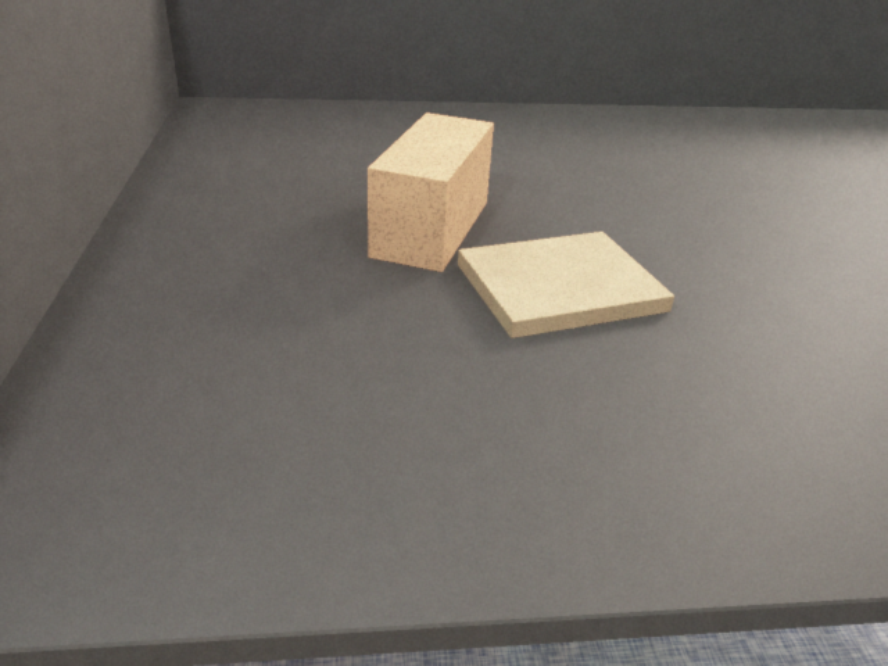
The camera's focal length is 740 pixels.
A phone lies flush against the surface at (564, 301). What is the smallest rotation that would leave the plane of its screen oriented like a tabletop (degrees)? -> Approx. 0 deg.
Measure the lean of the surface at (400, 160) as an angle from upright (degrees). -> Approx. 90 deg.
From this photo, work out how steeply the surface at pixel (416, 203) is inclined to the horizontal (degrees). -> Approx. 90 deg.
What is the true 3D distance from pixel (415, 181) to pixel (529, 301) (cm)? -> Approx. 18 cm.
